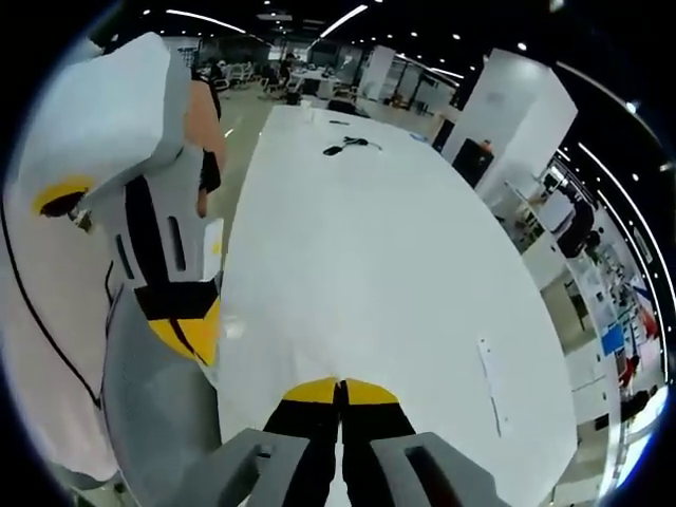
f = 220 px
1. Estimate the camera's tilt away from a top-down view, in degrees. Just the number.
43
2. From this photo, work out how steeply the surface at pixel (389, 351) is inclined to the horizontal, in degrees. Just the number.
0
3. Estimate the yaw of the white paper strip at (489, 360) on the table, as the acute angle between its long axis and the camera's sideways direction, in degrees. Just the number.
82
